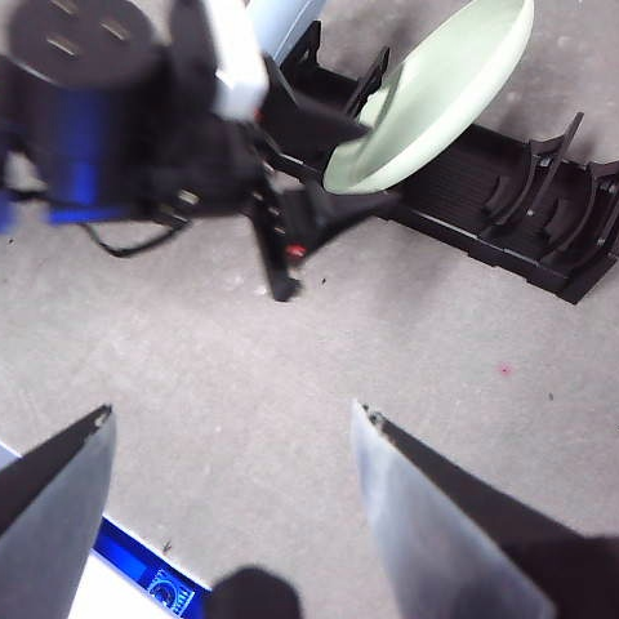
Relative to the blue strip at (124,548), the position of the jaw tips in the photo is higher.
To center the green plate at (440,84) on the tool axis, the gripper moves 135 mm to the right and 70 mm up.
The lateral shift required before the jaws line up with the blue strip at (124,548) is 89 mm to the left.
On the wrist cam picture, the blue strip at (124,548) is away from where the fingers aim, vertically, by 258 mm down.
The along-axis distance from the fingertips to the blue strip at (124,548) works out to 231 mm.
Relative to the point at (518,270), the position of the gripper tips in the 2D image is lower.
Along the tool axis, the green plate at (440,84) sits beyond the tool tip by 310 mm.
